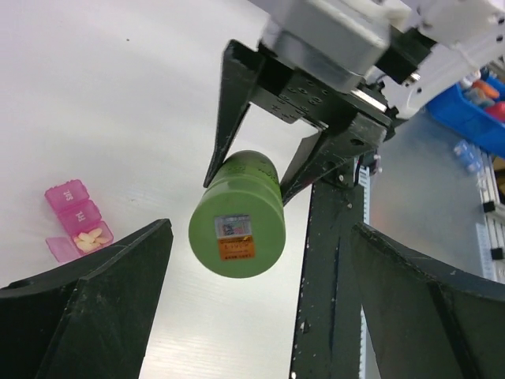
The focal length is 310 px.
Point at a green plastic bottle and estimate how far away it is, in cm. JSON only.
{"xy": [237, 227], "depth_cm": 15.4}
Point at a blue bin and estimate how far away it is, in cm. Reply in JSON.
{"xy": [450, 108], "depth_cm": 77.5}
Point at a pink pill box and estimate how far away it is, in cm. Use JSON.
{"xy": [80, 216], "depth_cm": 34.4}
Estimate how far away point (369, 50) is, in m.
0.105
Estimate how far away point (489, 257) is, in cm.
71.8
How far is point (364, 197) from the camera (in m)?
0.593
